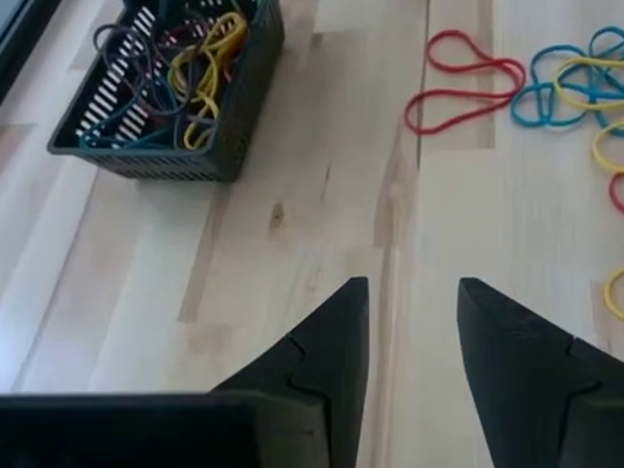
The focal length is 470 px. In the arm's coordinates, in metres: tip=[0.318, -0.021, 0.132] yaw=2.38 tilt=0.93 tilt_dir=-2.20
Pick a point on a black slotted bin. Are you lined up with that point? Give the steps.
Black slotted bin: at (212, 163)
Spot straight below the gripper: (441, 405)
Error right in the picture ≈ -0.115 m
Error up in the picture ≈ 0.122 m
Picture right, in the arm's axes = (cos(yaw), sin(yaw)) = (cos(2.38), sin(2.38)) = (-0.724, 0.690)
Picture up, in the arm's axes = (-sin(yaw), cos(yaw)) = (-0.690, -0.724)
Move = error right × picture right + error up × picture up = -0.115 × (-0.724, 0.690) + 0.122 × (-0.690, -0.724) = (-0.001, -0.168) m
New position = tip + move = (0.318, -0.021) + (-0.001, -0.168) = (0.317, -0.189) m
Length of the move = √((-0.001)² + (-0.168)²) = 0.168 m
Lined up (within 0.02 m)? 0.168 ≥ 0.02, so no
